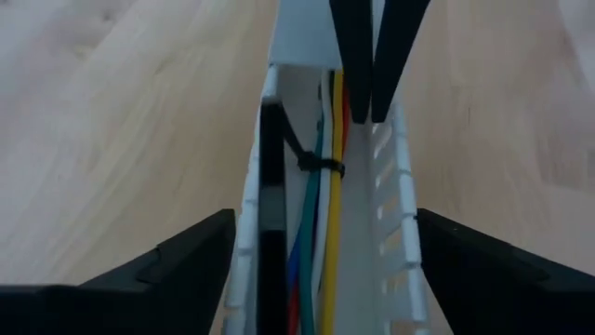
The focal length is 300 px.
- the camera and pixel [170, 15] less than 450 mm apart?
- yes
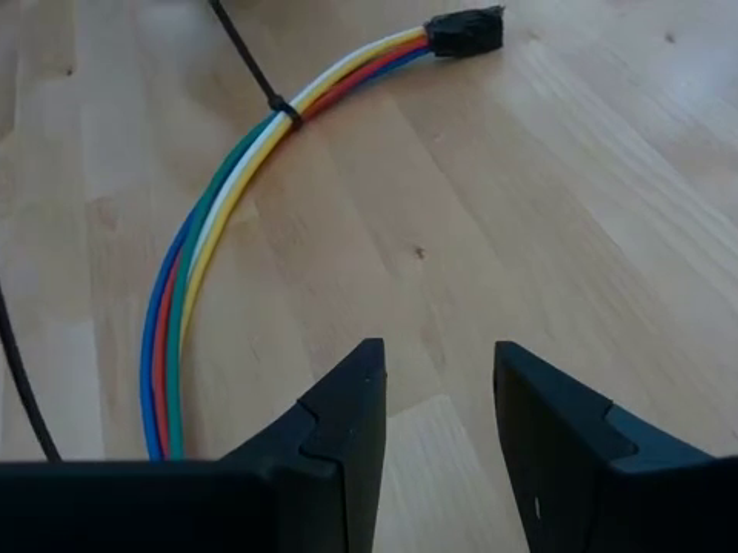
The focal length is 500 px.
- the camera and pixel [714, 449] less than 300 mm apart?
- yes
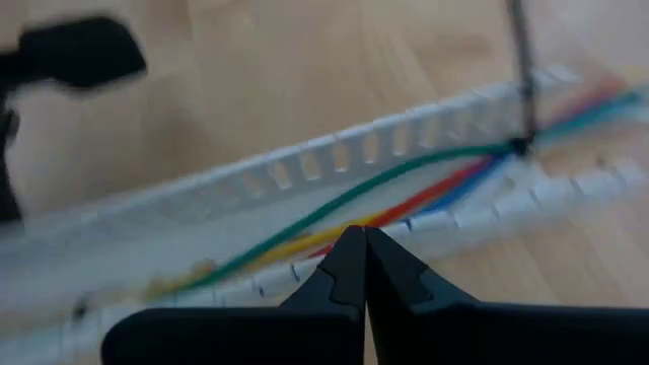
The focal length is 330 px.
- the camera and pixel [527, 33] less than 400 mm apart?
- yes
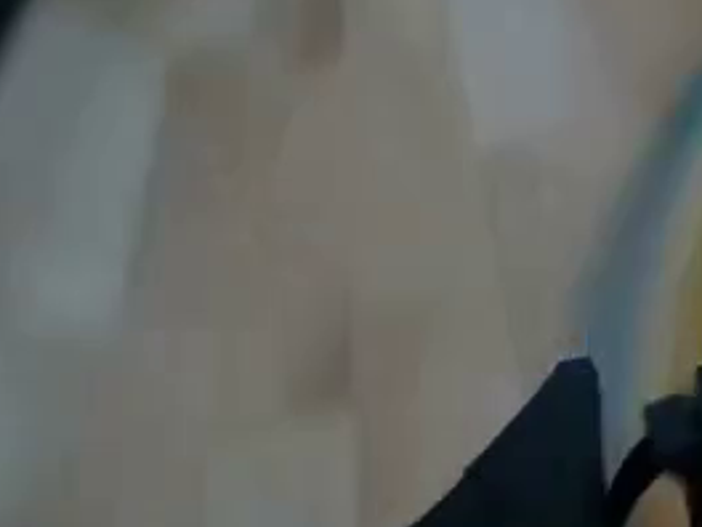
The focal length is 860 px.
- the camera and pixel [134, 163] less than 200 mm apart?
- no
